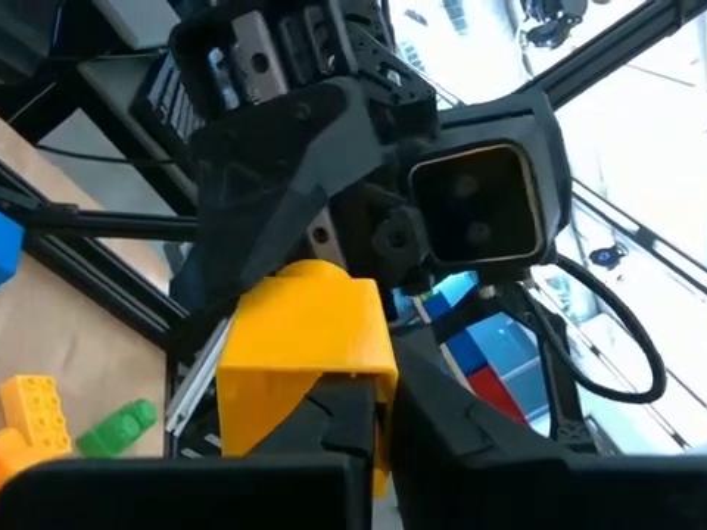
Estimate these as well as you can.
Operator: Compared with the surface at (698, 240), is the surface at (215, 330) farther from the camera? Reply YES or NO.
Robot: NO
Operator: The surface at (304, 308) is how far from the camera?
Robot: ~105 mm
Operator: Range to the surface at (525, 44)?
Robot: ~3911 mm
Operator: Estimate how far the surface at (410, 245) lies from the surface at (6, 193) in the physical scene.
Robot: ~417 mm
